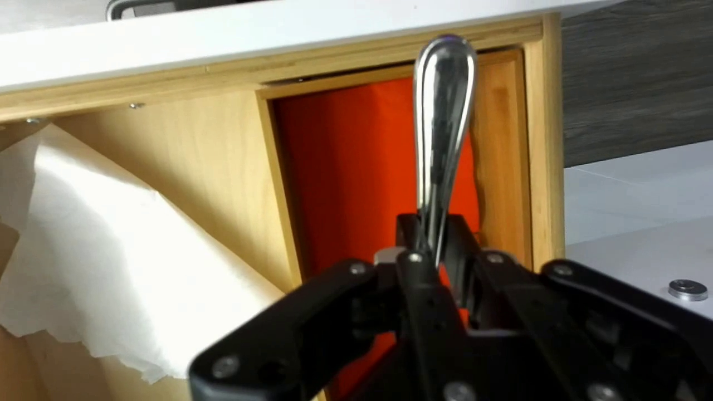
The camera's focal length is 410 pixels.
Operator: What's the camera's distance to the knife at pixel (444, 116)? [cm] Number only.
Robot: 14.2
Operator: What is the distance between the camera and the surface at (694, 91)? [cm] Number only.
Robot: 119.6
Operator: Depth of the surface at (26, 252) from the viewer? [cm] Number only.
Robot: 28.7
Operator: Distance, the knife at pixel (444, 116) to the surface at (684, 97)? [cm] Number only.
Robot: 142.6
